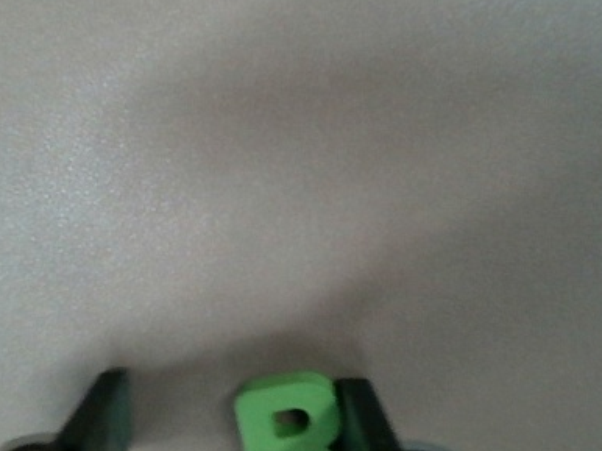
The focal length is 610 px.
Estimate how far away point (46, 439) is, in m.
0.152
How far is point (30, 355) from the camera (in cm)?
15.2
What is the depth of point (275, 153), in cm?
14.6
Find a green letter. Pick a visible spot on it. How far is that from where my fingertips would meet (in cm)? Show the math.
Where the fingertips would meet: pixel (235, 421), depth: about 16.4 cm
Green letter: pixel (287, 412), depth: about 14.9 cm
Ahead = object depth - fingertip depth = 14.9 - 16.4 = -1.5 cm
Right of the fingertips: about 1.4 cm
Down from the fingertips: about -0.8 cm
Total distance = sqrt(ahead^2 + right^2 + down^2) = sqrt((-1.5)^2 + 1.4^2 + (-0.8)^2) = 2.2 cm
